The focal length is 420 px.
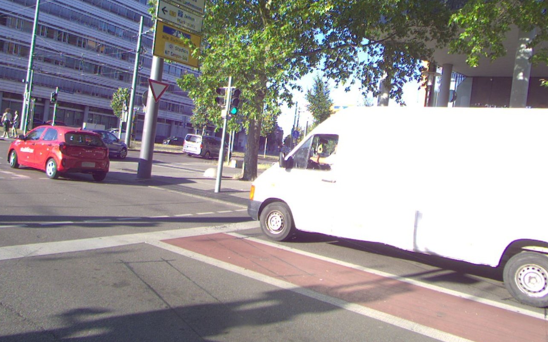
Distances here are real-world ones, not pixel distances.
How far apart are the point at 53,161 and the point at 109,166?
1486 mm

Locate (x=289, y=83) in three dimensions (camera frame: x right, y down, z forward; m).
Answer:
(0.61, -3.21, 15.88)

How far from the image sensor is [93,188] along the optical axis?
11.5 m

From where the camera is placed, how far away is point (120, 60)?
222 feet

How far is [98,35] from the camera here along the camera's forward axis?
210ft

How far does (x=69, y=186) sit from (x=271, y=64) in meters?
8.26

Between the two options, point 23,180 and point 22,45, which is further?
point 22,45

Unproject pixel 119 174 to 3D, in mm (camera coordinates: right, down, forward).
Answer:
(-5723, 120, 15677)

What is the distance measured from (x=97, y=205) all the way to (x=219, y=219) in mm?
2608

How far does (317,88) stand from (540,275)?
34019 millimetres

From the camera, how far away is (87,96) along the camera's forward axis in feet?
210

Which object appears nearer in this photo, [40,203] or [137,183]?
[40,203]

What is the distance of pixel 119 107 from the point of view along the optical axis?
160ft

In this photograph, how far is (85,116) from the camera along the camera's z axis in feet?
212

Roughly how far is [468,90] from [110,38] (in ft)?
174

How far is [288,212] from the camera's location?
7.44 metres

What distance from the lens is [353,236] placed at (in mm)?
6821

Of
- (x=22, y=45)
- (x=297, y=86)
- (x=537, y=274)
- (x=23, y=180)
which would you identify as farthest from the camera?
(x=22, y=45)

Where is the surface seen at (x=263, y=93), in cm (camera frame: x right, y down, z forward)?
(-45, -308, 1734)

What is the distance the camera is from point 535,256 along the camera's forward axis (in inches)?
218

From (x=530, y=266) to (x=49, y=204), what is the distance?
8.29m

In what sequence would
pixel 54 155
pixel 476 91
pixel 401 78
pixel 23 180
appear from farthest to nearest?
pixel 476 91 → pixel 401 78 → pixel 54 155 → pixel 23 180
